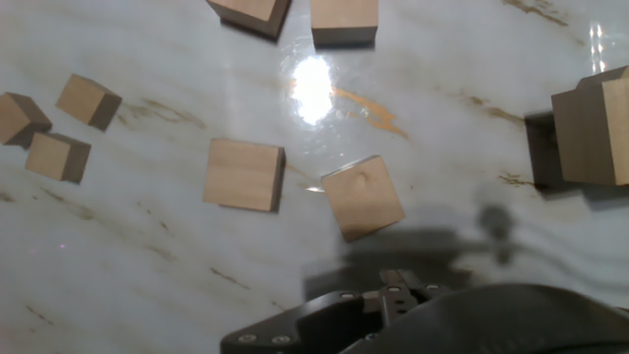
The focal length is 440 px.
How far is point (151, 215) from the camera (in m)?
0.38
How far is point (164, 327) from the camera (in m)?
0.38
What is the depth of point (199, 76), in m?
0.37
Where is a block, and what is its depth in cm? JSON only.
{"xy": [359, 188], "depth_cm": 32.7}
